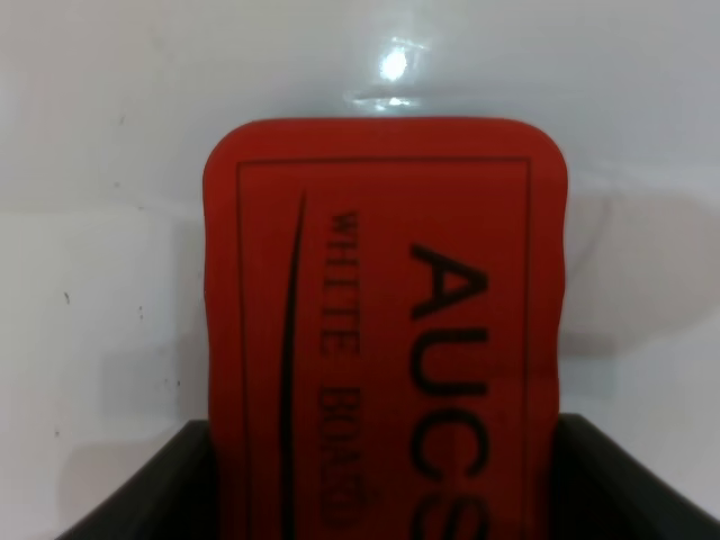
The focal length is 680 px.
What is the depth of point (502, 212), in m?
0.100
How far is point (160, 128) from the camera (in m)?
0.122
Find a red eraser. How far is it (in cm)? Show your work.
Location: (383, 326)
Edge pixels: (208, 329), (557, 329)
Span in the image = 557 - 208 = 349 px
Real span ~ 5.2 cm
Distance = focal length * real span / span in the image = 680 * 5.2 / 349 = 10.1 cm
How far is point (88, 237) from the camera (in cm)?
12.6
